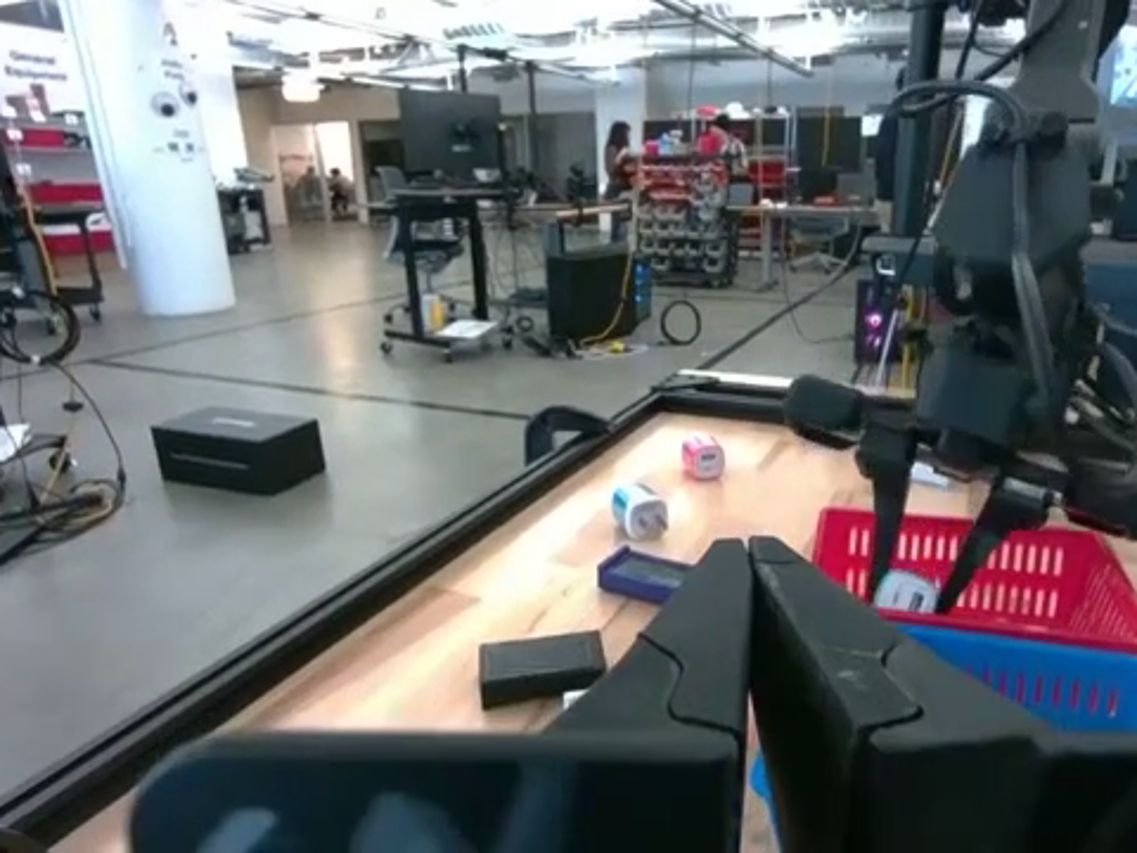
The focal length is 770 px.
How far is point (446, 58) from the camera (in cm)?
494.1
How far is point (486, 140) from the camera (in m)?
3.803
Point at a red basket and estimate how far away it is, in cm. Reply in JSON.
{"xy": [1052, 593], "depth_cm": 42.9}
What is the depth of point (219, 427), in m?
2.774
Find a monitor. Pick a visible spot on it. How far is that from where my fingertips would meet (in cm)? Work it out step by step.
Where the fingertips would meet: pixel (748, 567), depth ~ 11.0 cm
Monitor: pixel (451, 119), depth ~ 368.5 cm
Forward = object depth - fingertip depth = 368.5 - 11.0 = 357.5 cm
Right of the fingertips ~ -110.2 cm
Down from the fingertips ~ -153.5 cm
Distance = sqrt(forward**2 + right**2 + down**2) = sqrt(357.5**2 + (-110.2)**2 + (-153.5)**2) = 404.4 cm
